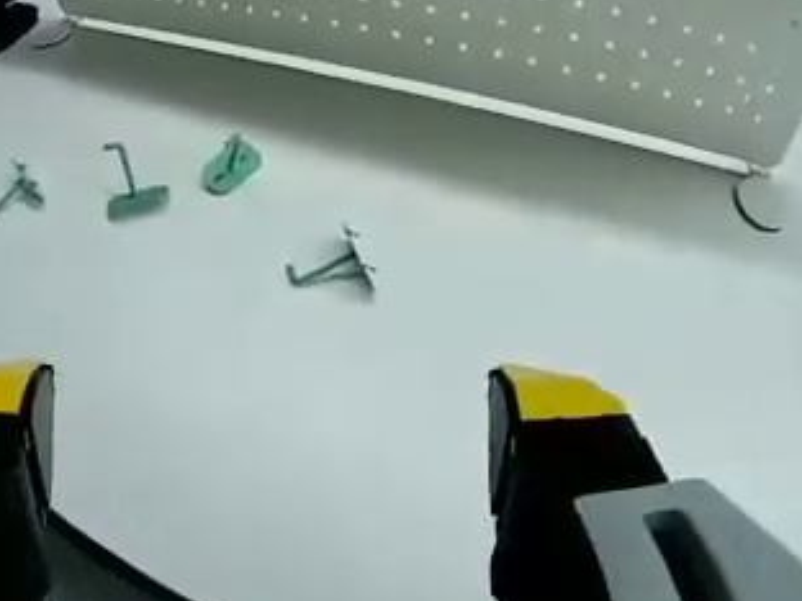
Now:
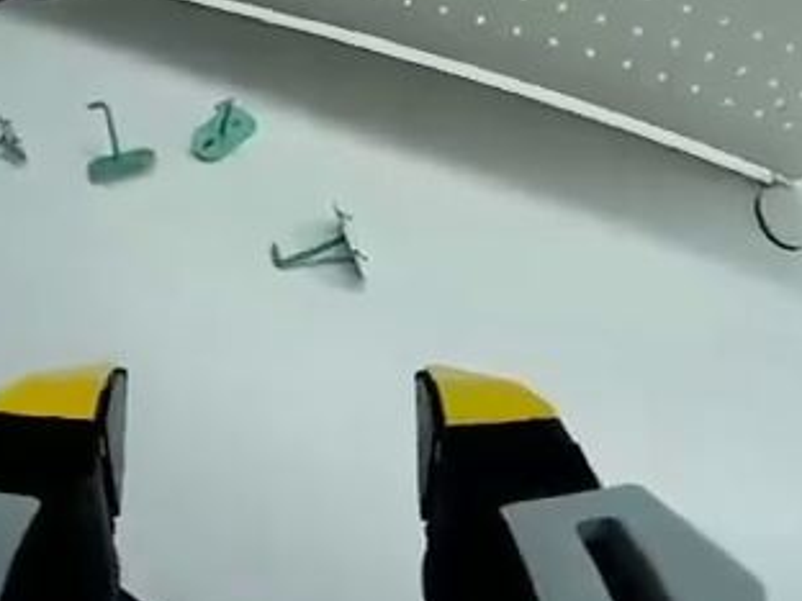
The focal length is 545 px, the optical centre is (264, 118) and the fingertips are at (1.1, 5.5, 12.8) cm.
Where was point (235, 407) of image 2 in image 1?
[264, 415]
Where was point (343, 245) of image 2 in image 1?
[353, 260]
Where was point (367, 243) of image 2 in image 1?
[372, 257]
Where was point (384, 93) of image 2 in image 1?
[380, 122]
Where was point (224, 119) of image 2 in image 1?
[232, 154]
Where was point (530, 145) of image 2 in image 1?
[521, 159]
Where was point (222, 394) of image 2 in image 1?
[251, 404]
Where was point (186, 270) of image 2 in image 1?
[208, 295]
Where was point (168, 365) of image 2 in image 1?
[196, 383]
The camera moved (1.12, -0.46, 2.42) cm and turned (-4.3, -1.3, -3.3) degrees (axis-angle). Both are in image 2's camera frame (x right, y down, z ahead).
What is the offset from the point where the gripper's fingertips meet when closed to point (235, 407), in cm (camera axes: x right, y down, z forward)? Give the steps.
Same point in image 1: (264, 415)
Lens distortion: too large to triangulate
Depth by eye ~ 22.1 cm
Right of the camera ~ -1.3 cm
Down from the camera ~ 13.1 cm
From the fingertips = (right, down, depth) - fingertips = (-1.3, 13.1, 22.1) - (1.1, 5.5, 12.8) = (-2.4, 7.6, 9.3) cm
Is that point where the fingertips would close? no
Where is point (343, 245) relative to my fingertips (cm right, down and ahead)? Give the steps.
Same point in image 1: (353, 260)
Lens distortion: too large to triangulate
Depth by eye ~ 28.0 cm
Right of the camera ~ 4.1 cm
Down from the camera ~ 6.7 cm
From the fingertips = (right, down, depth) - fingertips = (4.1, 6.7, 28.0) - (1.1, 5.5, 12.8) = (3.0, 1.2, 15.2) cm
Is that point where the fingertips would close? no
